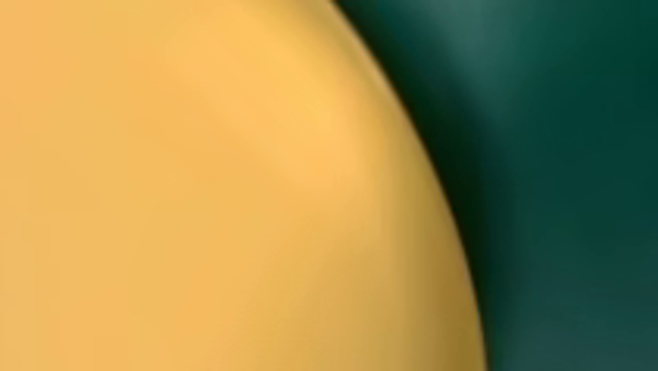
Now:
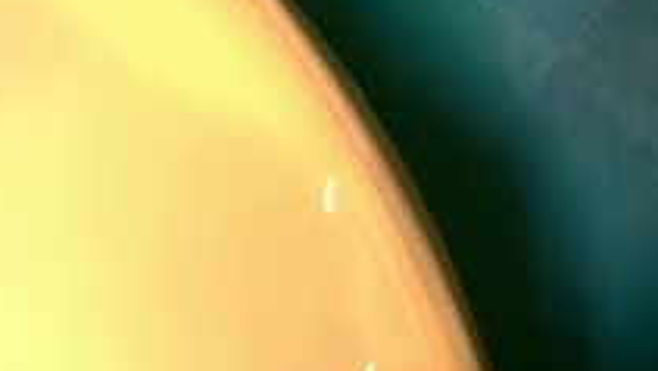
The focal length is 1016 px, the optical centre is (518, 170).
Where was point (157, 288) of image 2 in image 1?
[168, 145]
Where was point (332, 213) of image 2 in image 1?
[278, 77]
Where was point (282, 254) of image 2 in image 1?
[249, 108]
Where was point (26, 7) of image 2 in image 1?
out of view
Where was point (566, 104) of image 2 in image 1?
out of view
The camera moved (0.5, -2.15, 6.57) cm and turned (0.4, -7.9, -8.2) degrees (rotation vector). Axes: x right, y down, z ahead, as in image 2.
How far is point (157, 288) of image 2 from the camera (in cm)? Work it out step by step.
Match in image 1: (168, 145)
Lens distortion: small
Without the rotation = (168, 145) rotated by (-0.4, 7.9, 8.2) degrees = (324, 115)
Shift in y = 115 - 288 = -173 px
Pixels from centre = 115 - 170 = -55 px
Depth = (focal length × move down - pixels from centre × move ahead) / shift = (1016 × (-2.15) - (-55) × 6.57) / (-173) = (-2184.4 - (-361.35)) / (-173) = -1823.05 / (-173) = 10.5 cm
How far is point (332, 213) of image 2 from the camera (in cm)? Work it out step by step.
Match in image 1: (278, 77)
Lens distortion: small
Without the rotation = (278, 77) rotated by (-0.4, 7.9, 8.2) degrees = (437, 63)
Shift in y = 63 - 213 = -150 px
Pixels from centre = 63 - 170 = -107 px
Depth = (focal length × move down - pixels from centre × move ahead) / shift = (1016 × (-2.15) - (-107) × 6.57) / (-150) = (-2184.4 - (-702.99)) / (-150) = -1481.41 / (-150) = 9.9 cm
